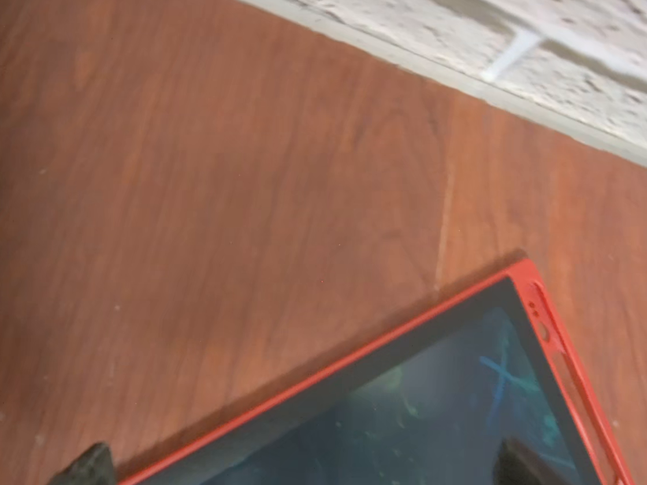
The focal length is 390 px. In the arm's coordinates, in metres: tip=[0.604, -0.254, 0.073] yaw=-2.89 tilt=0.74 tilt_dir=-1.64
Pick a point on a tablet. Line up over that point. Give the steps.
Tablet: pixel (345, 476)
Spot straight below the gripper: (274, 413)
Error right in the picture ≈ 0.027 m
Error up in the picture ≈ -0.021 m
Picture right, in the arm's axes = (cos(yaw), sin(yaw)) = (cos(-2.89), sin(-2.89)) = (-0.969, -0.249)
Picture up, in the arm's axes = (-sin(yaw), cos(yaw)) = (0.249, -0.969)
Move = error right × picture right + error up × picture up = 0.027 × (-0.969, -0.249) + (-0.021) × (0.249, -0.969) = (-0.031, 0.014) m
Goal = tip + move = (0.604, -0.254) + (-0.031, 0.014) = (0.573, -0.240) m
Distance to move = √((-0.031)² + 0.014²) = 0.034 m
Already lined up (within 0.02 m)? 0.034 ≥ 0.02, so no
